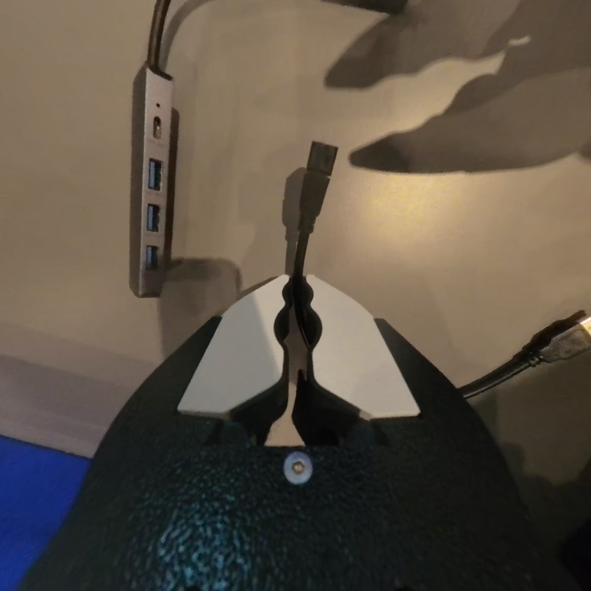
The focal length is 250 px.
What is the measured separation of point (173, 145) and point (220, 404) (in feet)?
0.448

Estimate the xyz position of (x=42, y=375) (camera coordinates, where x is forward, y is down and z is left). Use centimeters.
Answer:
(16.7, 5.4, 17.0)

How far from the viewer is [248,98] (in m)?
0.127

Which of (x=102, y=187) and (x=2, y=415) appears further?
(x=2, y=415)

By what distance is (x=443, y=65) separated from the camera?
0.122m

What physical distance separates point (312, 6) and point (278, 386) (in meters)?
0.171

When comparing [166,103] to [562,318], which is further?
[562,318]

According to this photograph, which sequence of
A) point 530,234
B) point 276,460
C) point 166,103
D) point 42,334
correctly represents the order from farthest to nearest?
point 42,334 → point 530,234 → point 166,103 → point 276,460

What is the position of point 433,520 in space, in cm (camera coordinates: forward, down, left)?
(4.3, 3.9, -2.4)

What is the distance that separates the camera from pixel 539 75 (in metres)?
0.121

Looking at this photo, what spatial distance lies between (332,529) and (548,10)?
21.8 cm

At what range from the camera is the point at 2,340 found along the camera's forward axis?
0.162 m

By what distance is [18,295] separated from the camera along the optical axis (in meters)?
0.155

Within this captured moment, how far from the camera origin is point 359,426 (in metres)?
0.061

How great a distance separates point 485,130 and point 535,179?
37 mm

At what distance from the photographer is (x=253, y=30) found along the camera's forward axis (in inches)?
4.77

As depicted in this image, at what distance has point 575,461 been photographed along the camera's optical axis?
0.166m
